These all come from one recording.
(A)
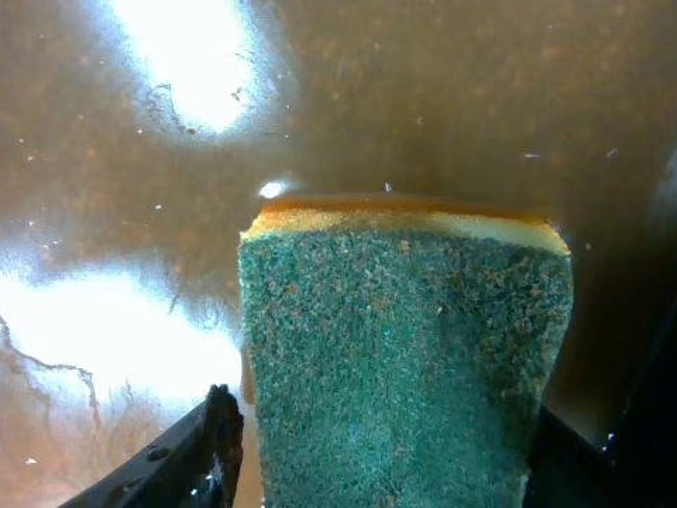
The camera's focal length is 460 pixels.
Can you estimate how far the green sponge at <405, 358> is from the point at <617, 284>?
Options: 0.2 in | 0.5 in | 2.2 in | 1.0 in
2.2 in
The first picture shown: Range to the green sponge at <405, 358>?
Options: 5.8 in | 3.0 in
3.0 in
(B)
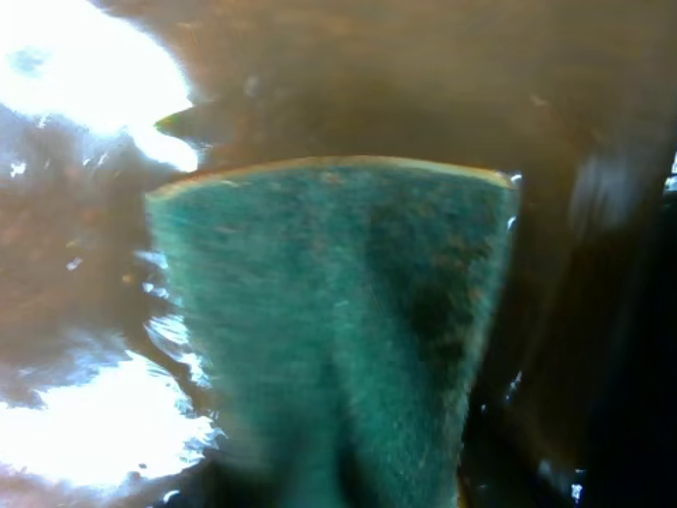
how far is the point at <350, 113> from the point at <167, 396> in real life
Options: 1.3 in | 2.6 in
2.6 in
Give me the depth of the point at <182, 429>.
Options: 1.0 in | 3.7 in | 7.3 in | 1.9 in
3.7 in
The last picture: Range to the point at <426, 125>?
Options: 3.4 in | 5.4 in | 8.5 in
3.4 in
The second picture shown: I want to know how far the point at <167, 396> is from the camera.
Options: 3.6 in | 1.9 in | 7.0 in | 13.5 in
3.6 in
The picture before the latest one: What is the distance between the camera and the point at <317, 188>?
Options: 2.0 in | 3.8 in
3.8 in
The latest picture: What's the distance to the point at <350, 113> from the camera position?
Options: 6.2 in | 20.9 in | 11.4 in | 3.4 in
3.4 in
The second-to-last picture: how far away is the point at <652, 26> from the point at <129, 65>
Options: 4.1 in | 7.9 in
4.1 in
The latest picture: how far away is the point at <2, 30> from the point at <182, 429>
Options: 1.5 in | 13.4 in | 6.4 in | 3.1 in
3.1 in
